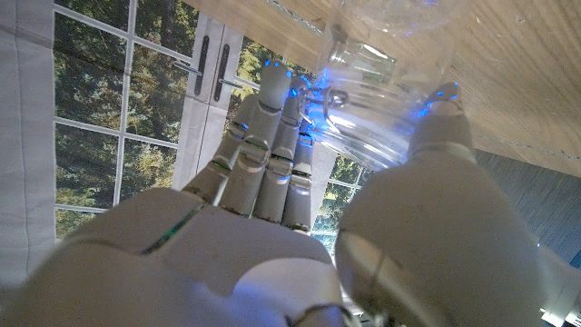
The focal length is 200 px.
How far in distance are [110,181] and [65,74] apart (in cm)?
22.8

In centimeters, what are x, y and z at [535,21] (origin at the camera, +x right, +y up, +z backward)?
(16.8, 9.6, -14.2)

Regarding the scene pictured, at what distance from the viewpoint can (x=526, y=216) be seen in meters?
1.25

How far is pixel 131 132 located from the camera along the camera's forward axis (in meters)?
0.49

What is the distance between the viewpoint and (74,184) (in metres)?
0.49

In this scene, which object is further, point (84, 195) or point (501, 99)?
point (84, 195)

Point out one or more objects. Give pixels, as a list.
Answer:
- jar (372, 82)

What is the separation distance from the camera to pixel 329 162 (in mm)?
713

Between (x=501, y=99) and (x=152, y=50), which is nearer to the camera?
(x=501, y=99)

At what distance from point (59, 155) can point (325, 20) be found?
0.63m

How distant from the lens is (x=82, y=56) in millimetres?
419

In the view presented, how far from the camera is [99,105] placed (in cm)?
45.4

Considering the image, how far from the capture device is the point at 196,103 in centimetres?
51.6

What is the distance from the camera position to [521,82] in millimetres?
218

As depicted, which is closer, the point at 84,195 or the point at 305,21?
the point at 305,21

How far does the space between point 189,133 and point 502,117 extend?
0.65m

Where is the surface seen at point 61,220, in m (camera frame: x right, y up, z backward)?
(-0.582, -0.114, -0.508)

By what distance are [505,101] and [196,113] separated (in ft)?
1.95
